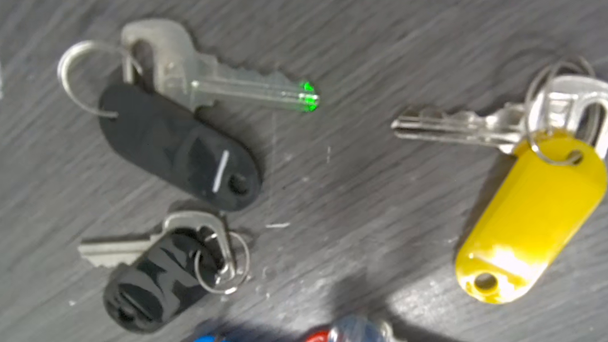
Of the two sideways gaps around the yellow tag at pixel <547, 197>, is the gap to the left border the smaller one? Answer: no
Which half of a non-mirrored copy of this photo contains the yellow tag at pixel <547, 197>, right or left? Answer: right
